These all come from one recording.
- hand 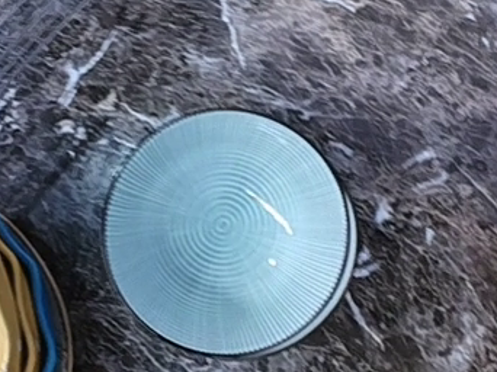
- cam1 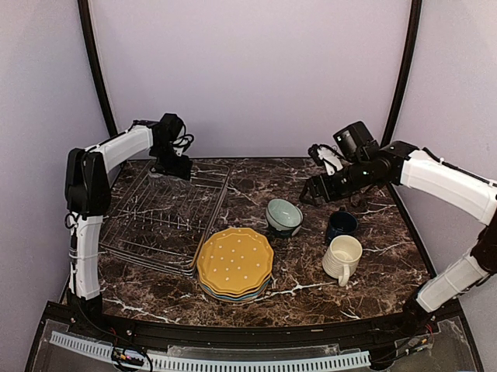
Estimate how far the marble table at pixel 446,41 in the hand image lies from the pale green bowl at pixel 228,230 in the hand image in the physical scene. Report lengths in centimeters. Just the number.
19.9

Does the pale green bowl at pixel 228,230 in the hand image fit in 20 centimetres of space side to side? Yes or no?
Yes.

